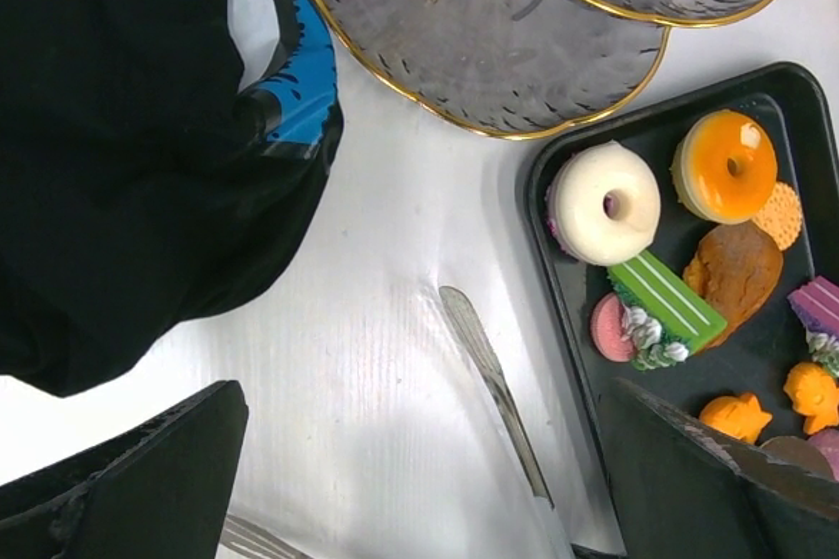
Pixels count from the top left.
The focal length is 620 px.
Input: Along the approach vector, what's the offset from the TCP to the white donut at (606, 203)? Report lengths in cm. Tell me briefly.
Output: Along the tool axis, the white donut at (606, 203) sits beyond the tool tip by 20.1cm.
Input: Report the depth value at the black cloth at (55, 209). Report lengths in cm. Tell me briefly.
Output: Along the camera's viewing axis, the black cloth at (55, 209) is 21.7cm out.
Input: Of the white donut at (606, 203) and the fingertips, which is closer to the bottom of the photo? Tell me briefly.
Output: The fingertips are closer to the bottom edge than the white donut at (606, 203).
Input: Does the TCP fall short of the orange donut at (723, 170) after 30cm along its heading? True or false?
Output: false
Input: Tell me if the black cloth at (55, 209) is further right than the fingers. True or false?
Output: false
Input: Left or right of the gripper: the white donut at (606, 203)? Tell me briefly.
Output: Relative to my fingers, the white donut at (606, 203) is on my right.
